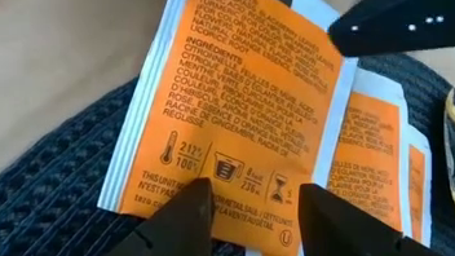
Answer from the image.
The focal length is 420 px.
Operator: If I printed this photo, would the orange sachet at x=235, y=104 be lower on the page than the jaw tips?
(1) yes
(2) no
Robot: (2) no
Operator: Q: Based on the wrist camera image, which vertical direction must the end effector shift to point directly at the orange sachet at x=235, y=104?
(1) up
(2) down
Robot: (1) up
